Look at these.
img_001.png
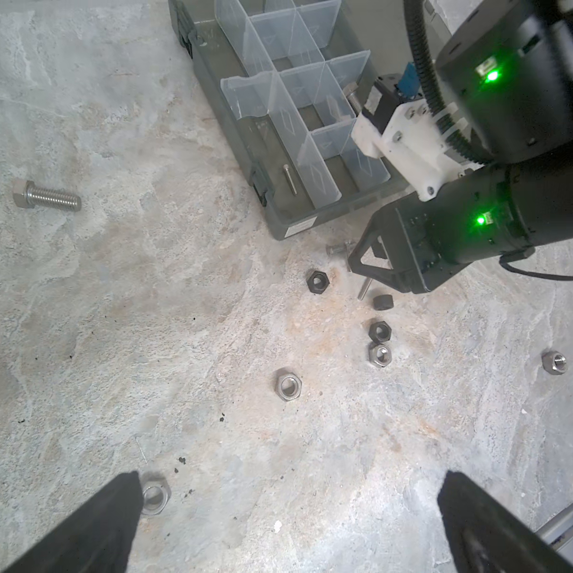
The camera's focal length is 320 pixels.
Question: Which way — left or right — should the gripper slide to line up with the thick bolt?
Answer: left

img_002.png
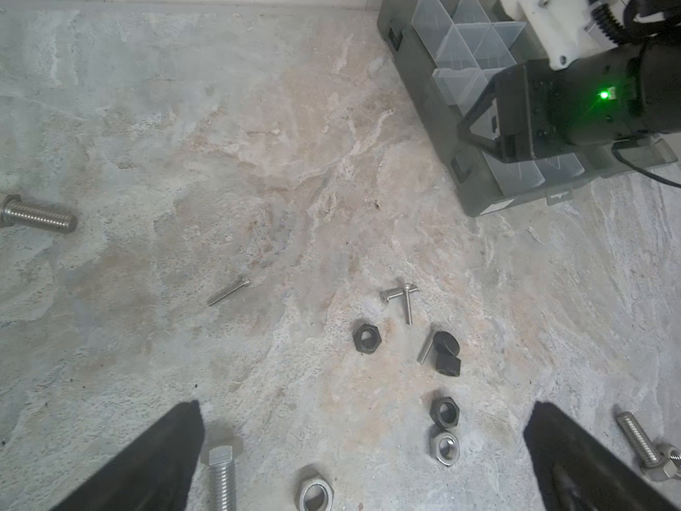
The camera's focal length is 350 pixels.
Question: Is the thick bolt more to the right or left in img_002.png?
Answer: left

